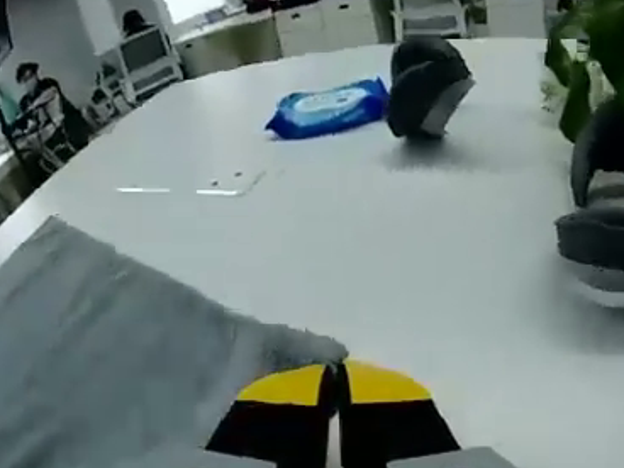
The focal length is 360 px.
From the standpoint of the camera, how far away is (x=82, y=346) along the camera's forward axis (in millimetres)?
280

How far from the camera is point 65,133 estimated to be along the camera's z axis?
6.610 ft

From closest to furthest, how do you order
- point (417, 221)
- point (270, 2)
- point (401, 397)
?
point (401, 397) → point (417, 221) → point (270, 2)

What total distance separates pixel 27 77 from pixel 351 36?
9.468 feet

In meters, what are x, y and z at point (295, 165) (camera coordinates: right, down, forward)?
(-0.020, -0.086, 0.445)

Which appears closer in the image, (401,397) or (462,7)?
(401,397)

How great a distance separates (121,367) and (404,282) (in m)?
0.243

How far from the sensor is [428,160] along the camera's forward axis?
377mm

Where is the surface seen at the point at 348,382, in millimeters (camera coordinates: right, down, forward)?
(10, 42, 95)

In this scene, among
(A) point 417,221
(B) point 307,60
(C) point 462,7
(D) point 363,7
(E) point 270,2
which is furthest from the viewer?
(E) point 270,2

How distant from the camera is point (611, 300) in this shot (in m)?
0.188

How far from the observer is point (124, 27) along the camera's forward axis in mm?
2590

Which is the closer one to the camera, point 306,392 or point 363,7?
point 306,392

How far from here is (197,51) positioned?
2.925 meters

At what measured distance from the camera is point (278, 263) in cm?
31.9

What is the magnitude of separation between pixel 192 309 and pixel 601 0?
0.475 metres

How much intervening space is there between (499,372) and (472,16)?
257.6 centimetres

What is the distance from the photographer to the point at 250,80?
847 millimetres

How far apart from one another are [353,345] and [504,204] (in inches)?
7.36

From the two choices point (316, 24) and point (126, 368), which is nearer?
point (126, 368)

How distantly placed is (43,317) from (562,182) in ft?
1.908

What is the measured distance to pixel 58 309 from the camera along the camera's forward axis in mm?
331

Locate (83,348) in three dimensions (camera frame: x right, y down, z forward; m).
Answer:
(-0.217, 0.113, 0.279)
